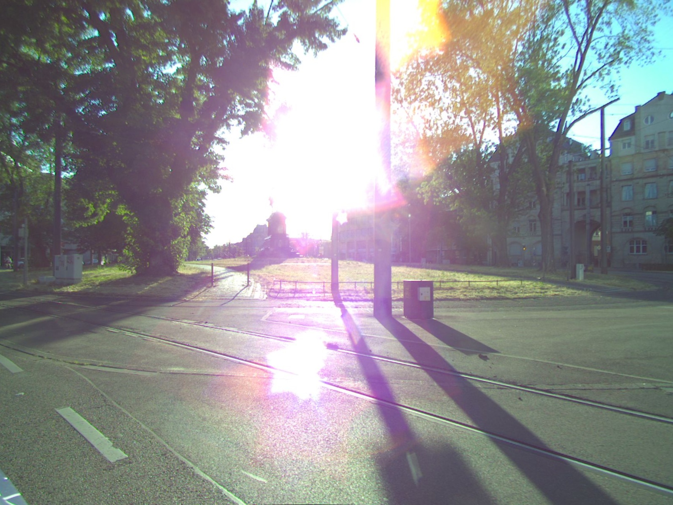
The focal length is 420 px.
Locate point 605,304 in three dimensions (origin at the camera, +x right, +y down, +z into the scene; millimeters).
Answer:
(9114, 1707, 14879)

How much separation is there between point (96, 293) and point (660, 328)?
17281 mm

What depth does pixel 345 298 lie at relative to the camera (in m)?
15.3

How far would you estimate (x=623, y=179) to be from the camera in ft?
225

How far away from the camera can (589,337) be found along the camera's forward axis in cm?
747

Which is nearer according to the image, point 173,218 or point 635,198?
point 173,218

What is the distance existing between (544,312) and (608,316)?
1.51m

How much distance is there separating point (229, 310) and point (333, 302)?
3.76 m

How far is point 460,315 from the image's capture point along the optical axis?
1092cm

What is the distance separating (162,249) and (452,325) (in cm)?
1501

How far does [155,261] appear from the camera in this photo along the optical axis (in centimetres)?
1974

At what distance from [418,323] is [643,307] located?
8597 mm

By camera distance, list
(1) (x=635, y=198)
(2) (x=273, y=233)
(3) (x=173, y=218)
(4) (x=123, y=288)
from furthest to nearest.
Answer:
(1) (x=635, y=198) → (2) (x=273, y=233) → (3) (x=173, y=218) → (4) (x=123, y=288)

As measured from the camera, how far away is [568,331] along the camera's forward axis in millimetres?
8372

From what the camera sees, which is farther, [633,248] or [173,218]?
[633,248]

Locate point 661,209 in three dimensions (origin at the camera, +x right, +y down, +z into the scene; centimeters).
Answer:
(4768, -618, 6486)

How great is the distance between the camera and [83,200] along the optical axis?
59.0 feet

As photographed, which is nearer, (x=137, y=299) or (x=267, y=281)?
(x=137, y=299)

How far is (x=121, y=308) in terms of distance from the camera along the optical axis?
12.4 metres

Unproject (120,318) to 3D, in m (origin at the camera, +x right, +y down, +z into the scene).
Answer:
(-5.40, 1.60, 10.16)

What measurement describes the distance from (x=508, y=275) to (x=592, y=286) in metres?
7.10

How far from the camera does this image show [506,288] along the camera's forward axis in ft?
61.8

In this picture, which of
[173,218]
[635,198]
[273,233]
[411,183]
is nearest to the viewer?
[173,218]
